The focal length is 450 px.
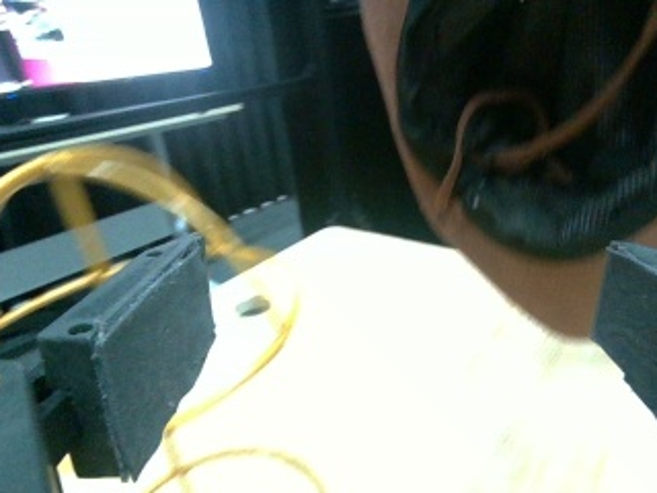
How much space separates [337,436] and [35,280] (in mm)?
1566

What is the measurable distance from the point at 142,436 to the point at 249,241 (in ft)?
7.604

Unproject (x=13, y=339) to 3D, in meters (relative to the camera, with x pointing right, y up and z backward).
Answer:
(-1.154, -0.344, -1.718)

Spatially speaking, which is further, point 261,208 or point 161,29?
point 261,208

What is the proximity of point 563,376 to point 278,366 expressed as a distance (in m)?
0.269

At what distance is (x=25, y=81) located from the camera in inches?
56.62

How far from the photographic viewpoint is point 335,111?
1540 mm

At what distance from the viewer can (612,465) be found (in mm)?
297

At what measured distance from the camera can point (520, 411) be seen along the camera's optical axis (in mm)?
353

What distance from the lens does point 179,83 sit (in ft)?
6.022

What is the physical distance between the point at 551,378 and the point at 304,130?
1.355 meters

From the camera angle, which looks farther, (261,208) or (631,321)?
(261,208)

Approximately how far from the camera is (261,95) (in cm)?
145.4

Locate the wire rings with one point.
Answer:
[81, 173]

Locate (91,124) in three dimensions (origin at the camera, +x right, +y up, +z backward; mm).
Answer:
(-587, 304, -1149)

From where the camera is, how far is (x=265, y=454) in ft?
1.162

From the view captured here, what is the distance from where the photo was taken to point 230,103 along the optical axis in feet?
4.692

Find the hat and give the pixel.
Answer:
(586, 124)

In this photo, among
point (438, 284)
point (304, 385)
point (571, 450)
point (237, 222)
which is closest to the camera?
point (571, 450)
